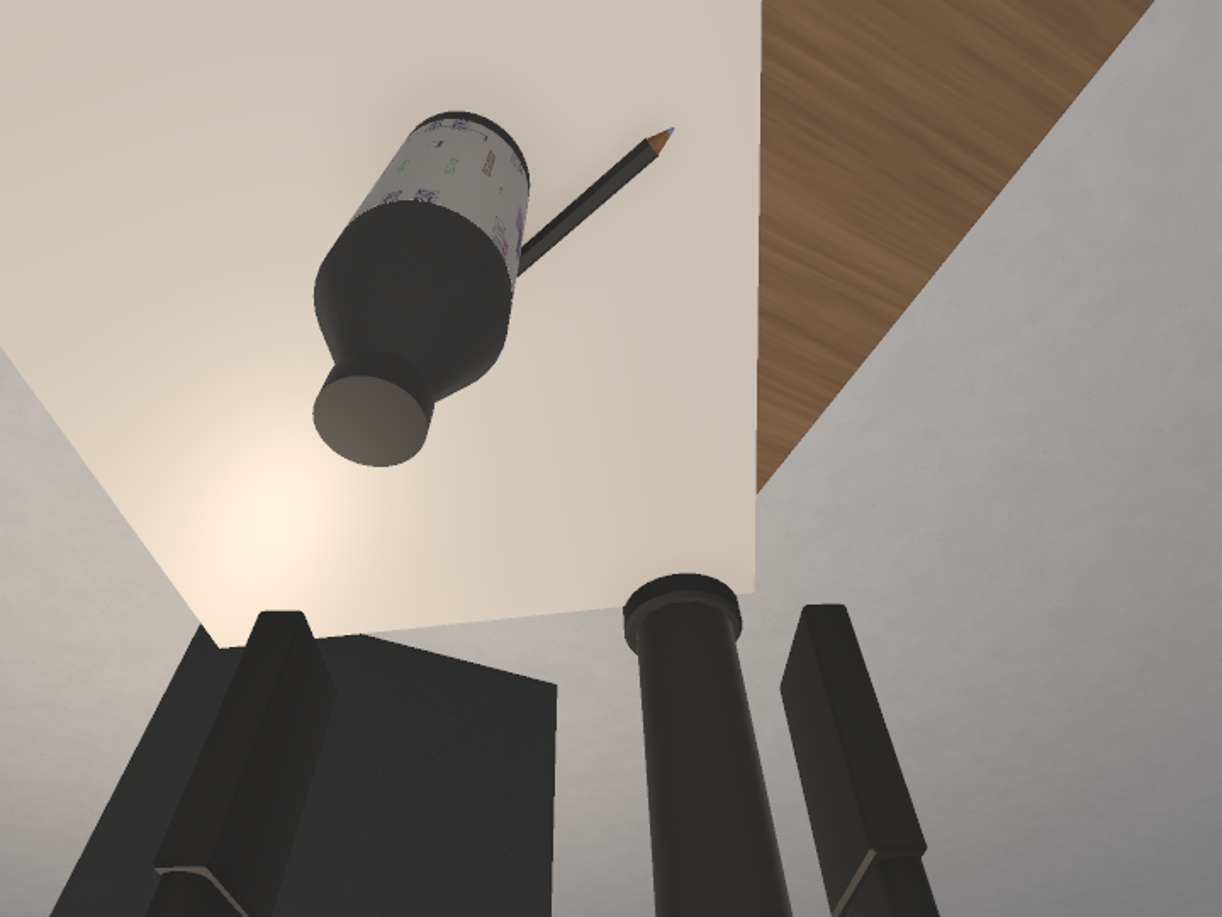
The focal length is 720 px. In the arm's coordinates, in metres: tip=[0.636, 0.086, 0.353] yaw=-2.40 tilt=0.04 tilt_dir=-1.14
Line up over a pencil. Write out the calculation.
Pencil: pixel (593, 199)
Where the gripper would land: (571, 137)
Error right in the image: about 0.010 m
Error up in the image: about -0.026 m
Image right, in the arm's axes = (cos(yaw), sin(yaw)) = (cos(-2.40), sin(-2.40)) = (-0.737, -0.675)
Image up, in the arm's axes = (-sin(yaw), cos(yaw)) = (0.675, -0.737)
Move = error right * image right + error up * image up = 0.010 * (-0.737, -0.675) + (-0.026) * (0.675, -0.737) = (-0.025, 0.012) m
Target = tip + move = (0.636, 0.086) + (-0.025, 0.012) = (0.611, 0.098) m
Length of the move = sqrt((-0.025)^2 + 0.012^2) = 0.028 m
Lined up before the move (within 0.02 m)? 0.028 >= 0.02, so no
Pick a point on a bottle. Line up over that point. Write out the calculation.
Bottle: pixel (420, 286)
Where the gripper would land: (571, 137)
Error right in the image: about -0.043 m
Error up in the image: about 0.000 m
Image right, in the arm's axes = (cos(yaw), sin(yaw)) = (cos(-2.40), sin(-2.40)) = (-0.737, -0.675)
Image up, in the arm's axes = (-sin(yaw), cos(yaw)) = (0.675, -0.737)
Move = error right * image right + error up * image up = -0.043 * (-0.737, -0.675) + 0.000 * (0.675, -0.737) = (0.032, 0.029) m
Target = tip + move = (0.636, 0.086) + (0.032, 0.029) = (0.668, 0.115) m
Length of the move = sqrt(0.032^2 + 0.029^2) = 0.043 m
Lined up before the move (within 0.02 m)? 0.043 >= 0.02, so no
